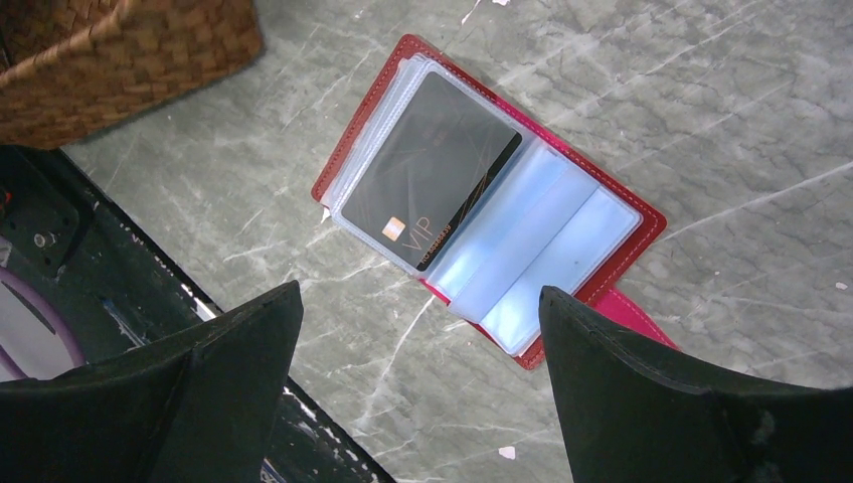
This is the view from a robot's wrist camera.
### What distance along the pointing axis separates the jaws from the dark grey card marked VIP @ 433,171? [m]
Estimated 0.081 meters.

